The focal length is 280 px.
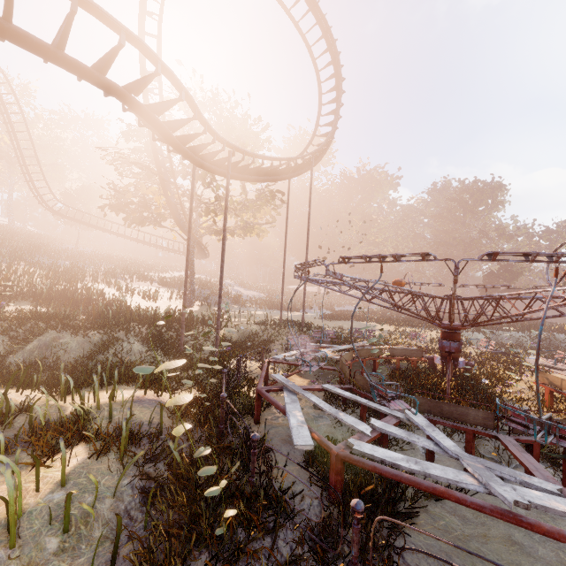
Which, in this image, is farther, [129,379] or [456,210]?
[456,210]

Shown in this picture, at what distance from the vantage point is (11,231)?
40531 mm

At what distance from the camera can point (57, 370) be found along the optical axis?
10.5 m

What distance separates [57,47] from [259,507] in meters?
10.5

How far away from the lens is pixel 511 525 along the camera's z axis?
489cm

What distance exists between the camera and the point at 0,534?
3896mm

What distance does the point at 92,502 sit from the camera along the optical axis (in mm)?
4465

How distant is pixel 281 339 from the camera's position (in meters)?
17.1

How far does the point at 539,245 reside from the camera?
5622 centimetres

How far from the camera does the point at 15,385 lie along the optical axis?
9.51 metres

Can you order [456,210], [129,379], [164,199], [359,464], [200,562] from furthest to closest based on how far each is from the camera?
1. [456,210]
2. [164,199]
3. [129,379]
4. [359,464]
5. [200,562]

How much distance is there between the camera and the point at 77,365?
35.7 ft

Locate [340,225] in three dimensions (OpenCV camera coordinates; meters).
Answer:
(12.99, -13.19, 64.44)

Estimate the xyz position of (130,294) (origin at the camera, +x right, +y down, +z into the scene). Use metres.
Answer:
(-13.44, 0.97, 24.94)

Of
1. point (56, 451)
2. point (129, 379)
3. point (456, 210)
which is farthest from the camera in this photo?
point (456, 210)

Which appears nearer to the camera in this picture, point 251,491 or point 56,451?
point 251,491

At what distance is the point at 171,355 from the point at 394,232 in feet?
211

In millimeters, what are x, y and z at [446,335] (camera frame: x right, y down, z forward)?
(5009, 1615, 8688)

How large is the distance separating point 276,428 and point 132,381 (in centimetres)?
586

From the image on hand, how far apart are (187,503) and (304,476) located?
6.81 ft

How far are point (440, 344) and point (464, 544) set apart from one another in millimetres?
5226

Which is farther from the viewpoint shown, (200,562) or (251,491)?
(251,491)

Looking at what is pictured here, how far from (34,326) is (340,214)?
58.7m
